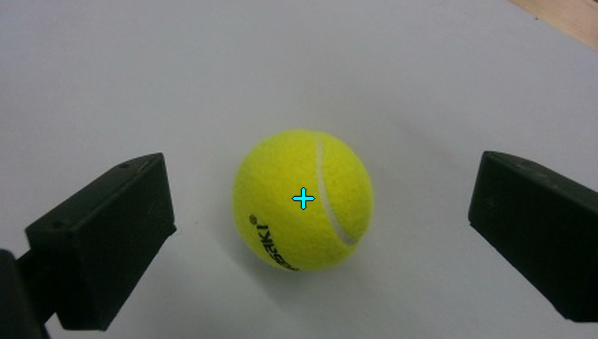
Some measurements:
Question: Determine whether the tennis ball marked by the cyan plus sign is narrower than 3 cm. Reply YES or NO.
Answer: NO.

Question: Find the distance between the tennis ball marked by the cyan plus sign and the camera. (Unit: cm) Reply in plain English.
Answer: From the lens, the tennis ball marked by the cyan plus sign is about 11.9 cm away.

